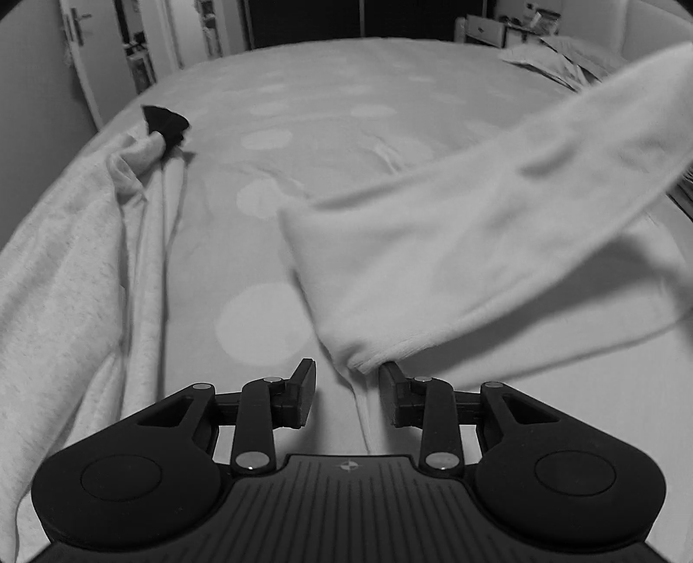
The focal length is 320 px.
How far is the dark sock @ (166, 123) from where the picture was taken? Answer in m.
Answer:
~0.347 m
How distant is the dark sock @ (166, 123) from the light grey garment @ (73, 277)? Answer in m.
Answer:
~0.263 m
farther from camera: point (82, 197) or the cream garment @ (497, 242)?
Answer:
Point (82, 197)
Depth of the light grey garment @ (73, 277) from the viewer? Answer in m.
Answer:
~0.195 m
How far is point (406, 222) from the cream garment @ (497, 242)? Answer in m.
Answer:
~0.059 m
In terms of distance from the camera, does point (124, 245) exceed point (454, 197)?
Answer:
Yes
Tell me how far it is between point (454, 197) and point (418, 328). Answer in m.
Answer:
~0.094 m
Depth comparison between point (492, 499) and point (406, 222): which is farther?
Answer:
Point (406, 222)
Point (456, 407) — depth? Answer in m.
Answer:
~0.094 m
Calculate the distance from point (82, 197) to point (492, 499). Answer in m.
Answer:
~0.377 m
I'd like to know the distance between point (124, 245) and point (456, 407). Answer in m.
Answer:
~0.296 m
